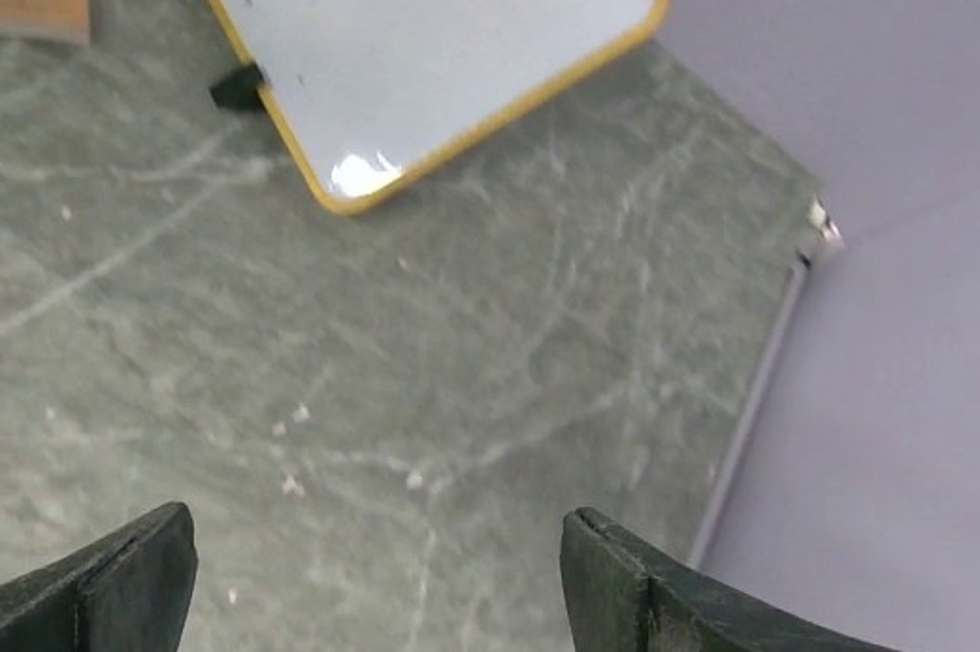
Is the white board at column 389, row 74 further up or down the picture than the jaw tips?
Up

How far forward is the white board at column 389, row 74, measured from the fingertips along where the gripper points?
321 millimeters

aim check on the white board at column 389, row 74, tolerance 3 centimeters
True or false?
False

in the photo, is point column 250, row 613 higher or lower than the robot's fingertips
Lower

